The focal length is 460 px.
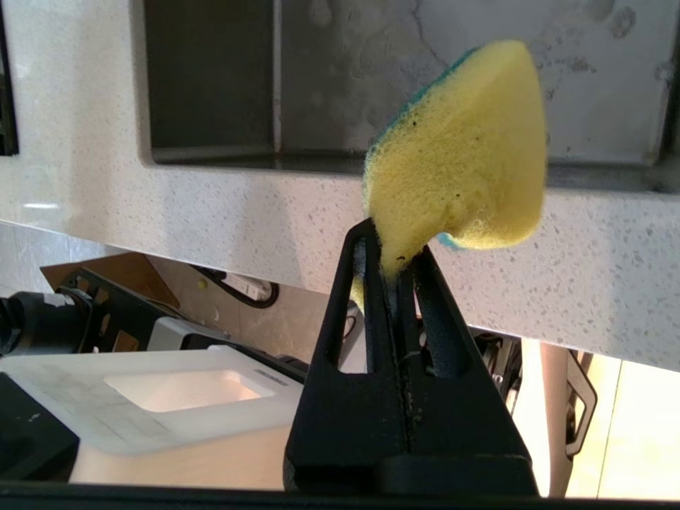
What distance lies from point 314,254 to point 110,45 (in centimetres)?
34.8

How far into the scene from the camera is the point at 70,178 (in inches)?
23.42

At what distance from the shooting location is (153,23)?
0.508 m

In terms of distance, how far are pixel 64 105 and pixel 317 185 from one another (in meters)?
0.397

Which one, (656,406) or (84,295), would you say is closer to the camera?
(84,295)

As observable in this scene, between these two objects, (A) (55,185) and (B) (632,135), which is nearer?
(B) (632,135)

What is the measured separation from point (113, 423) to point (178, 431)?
0.039 m

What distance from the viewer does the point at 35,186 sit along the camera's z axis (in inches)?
25.45

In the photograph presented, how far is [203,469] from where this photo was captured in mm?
290

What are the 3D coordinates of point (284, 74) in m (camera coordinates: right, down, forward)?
(-0.080, -0.259, 0.660)

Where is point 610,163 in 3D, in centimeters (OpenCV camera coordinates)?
(27.5, -9.3, 46.3)

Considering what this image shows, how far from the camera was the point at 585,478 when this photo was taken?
115.2cm

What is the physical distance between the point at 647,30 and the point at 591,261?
0.292 metres

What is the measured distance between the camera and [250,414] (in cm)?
35.5

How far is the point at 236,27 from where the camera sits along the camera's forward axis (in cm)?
59.7

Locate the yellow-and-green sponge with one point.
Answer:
(460,163)

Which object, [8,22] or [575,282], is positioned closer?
[575,282]

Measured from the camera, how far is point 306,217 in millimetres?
413
